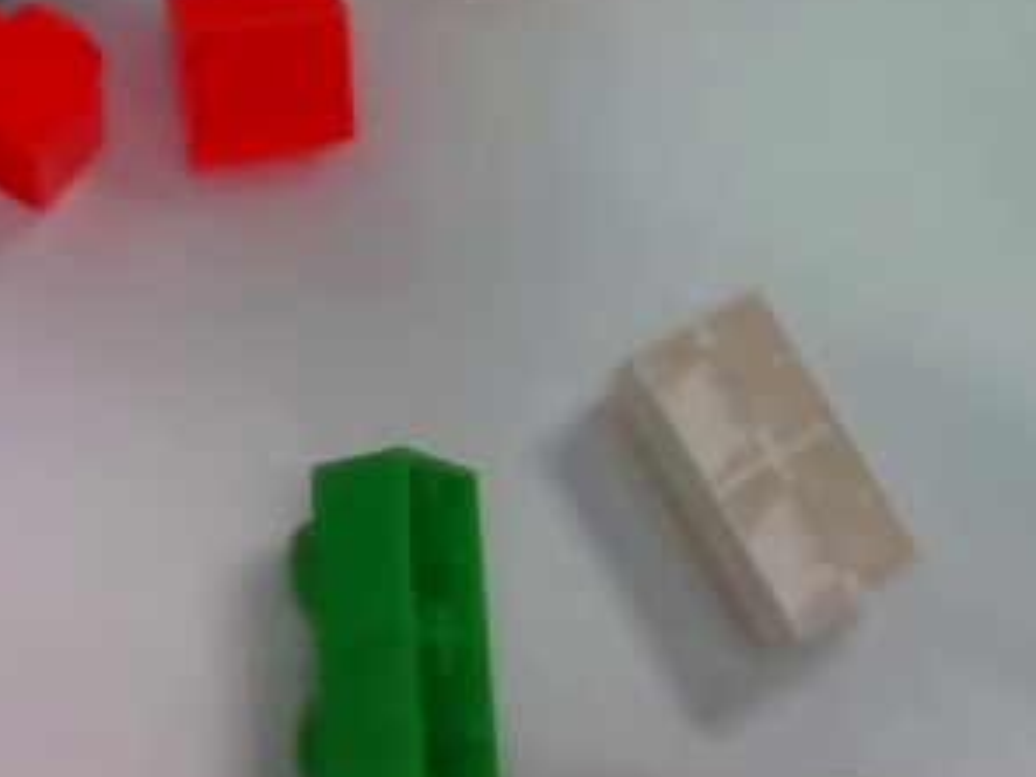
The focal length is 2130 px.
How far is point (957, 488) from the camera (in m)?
0.22
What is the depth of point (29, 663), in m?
0.19
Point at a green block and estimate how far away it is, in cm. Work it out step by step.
Pixel: (386, 558)
Edge pixels: (319, 644), (483, 634)
Apparent size = sqrt((483 - 319)^2 + (644 - 634)^2) = 164 px
Real size: about 1.5 cm
Distance = focal length * real size / apparent size = 2130 * 1.5 / 164 = 19.5 cm
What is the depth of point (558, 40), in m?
0.23
